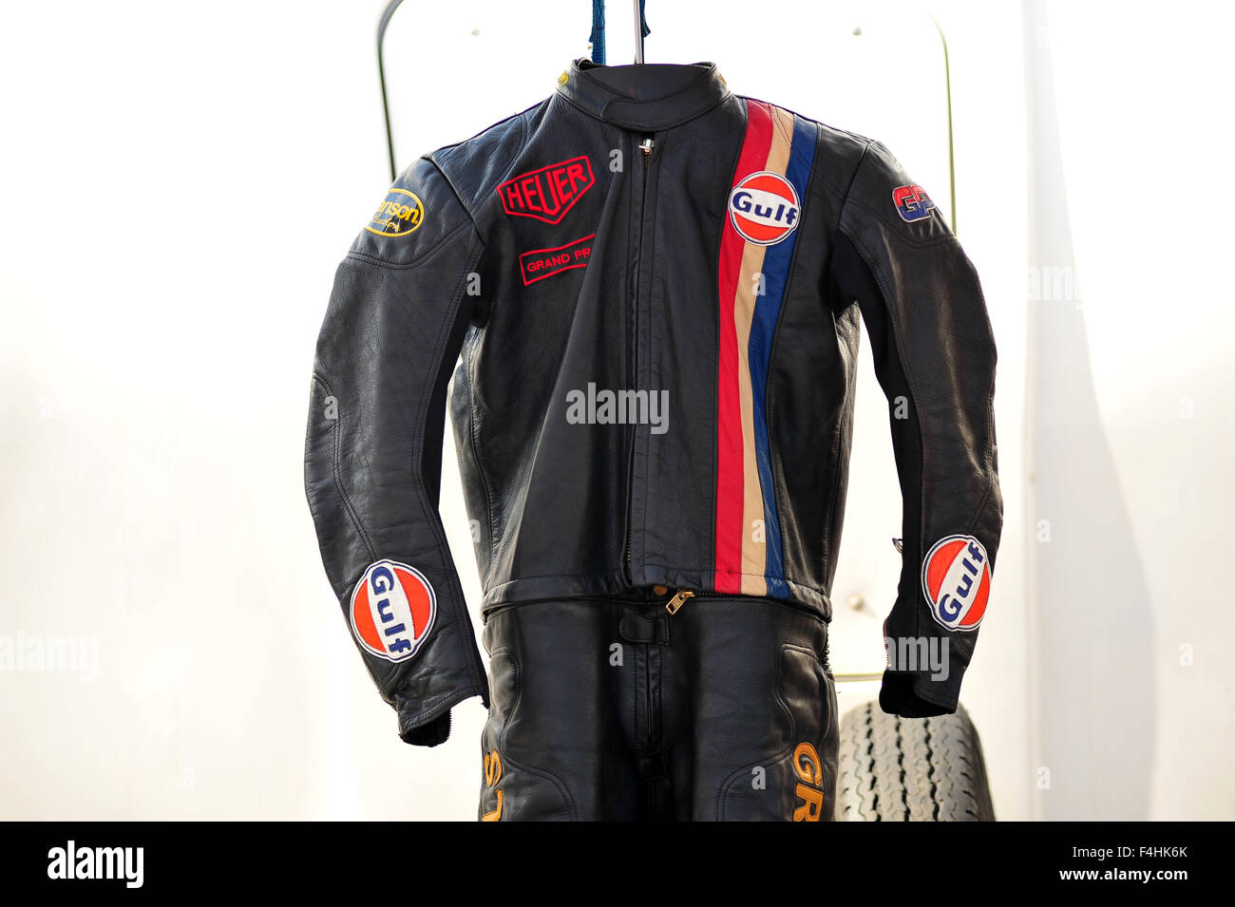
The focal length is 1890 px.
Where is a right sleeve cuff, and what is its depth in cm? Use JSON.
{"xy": [914, 696], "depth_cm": 209.6}
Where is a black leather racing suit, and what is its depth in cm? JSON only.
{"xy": [651, 438], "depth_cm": 205.1}
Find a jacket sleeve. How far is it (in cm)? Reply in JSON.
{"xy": [394, 449], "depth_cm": 204.6}
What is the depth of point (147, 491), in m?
2.642
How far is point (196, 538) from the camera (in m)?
2.687
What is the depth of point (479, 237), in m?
2.112
